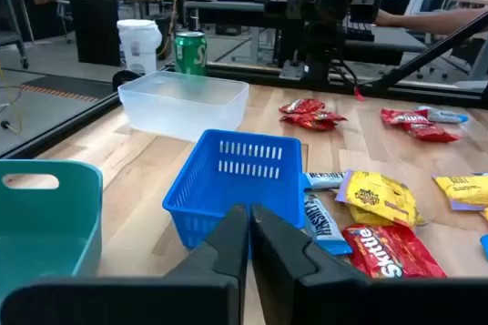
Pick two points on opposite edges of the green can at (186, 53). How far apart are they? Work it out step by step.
Physical span: about 6.0 cm
Opposite edges: (175, 53), (206, 53)
Span in the image = 206 - 175 = 31 px
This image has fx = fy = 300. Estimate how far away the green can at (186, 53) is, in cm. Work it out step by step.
Distance from the camera = focal length * physical span / span in the image = 300 * 6.0 / 31 = 58.1 cm
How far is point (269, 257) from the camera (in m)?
0.077
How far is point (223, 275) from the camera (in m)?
0.058
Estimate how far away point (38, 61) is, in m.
4.271
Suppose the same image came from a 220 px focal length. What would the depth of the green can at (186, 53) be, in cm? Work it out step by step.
Distance from the camera = focal length * physical span / span in the image = 220 * 6.0 / 31 = 42.6 cm
